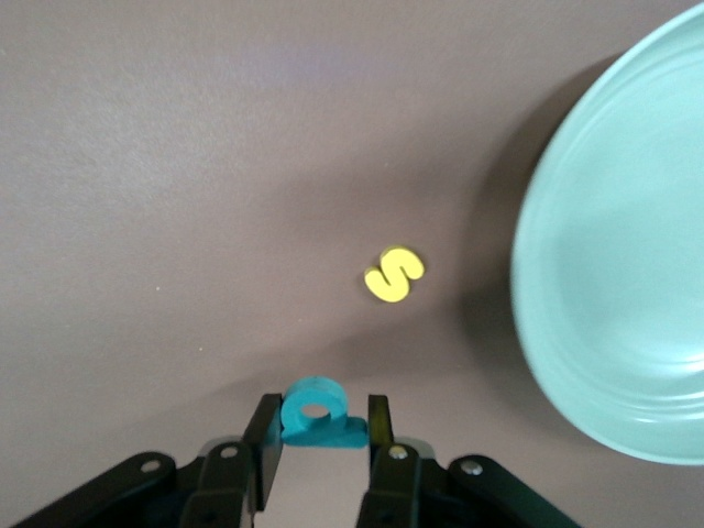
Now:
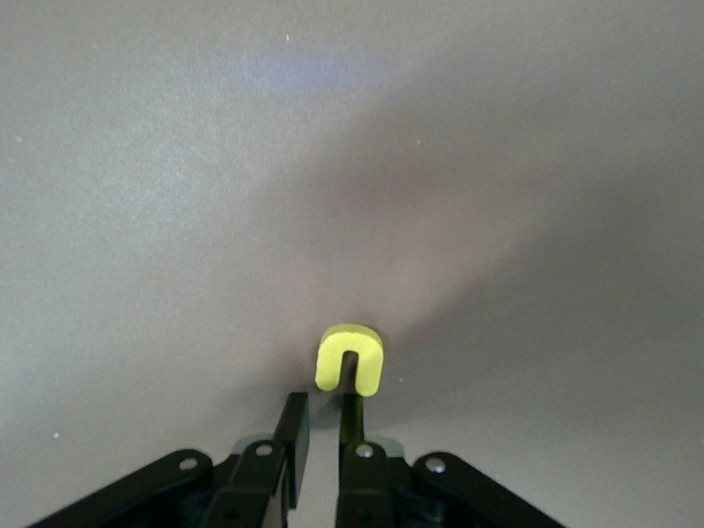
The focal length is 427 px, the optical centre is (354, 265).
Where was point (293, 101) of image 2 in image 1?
[195, 382]
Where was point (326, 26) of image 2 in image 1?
[226, 345]
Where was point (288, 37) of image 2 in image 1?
[199, 346]
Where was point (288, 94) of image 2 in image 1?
[193, 377]
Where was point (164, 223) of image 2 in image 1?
[88, 434]
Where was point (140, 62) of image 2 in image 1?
[93, 337]
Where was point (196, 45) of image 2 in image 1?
[135, 336]
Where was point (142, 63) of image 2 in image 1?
[94, 337]
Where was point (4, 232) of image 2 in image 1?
out of view
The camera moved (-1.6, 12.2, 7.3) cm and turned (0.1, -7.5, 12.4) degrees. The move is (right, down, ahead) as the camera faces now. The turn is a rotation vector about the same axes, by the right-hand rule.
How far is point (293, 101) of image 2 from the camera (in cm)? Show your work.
Same point in image 1: (195, 382)
Lens distortion: small
Without the rotation = (195, 382) rotated by (-0.1, 7.5, -12.4) degrees = (283, 403)
Shift in y = 403 − 101 = 302 px
Pixels from centre = 403 − 265 = 138 px
Depth = (focal length × move down − pixels from centre × move ahead) / shift = (427 × 12.2 − 138 × 7.3) / 302 = (5209.4 − 1007.4) / 302 = 4202 / 302 = 13.9 cm
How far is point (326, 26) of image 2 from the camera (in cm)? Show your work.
Same point in image 1: (226, 345)
Lens distortion: small
Without the rotation = (226, 345) rotated by (-0.1, 7.5, -12.4) degrees = (304, 363)
Shift in y = 363 − 26 = 337 px
Pixels from centre = 363 − 265 = 98 px
Depth = (focal length × move down − pixels from centre × move ahead) / shift = (427 × 12.2 − 98 × 7.3) / 337 = (5209.4 − 715.4) / 337 = 4494 / 337 = 13.3 cm
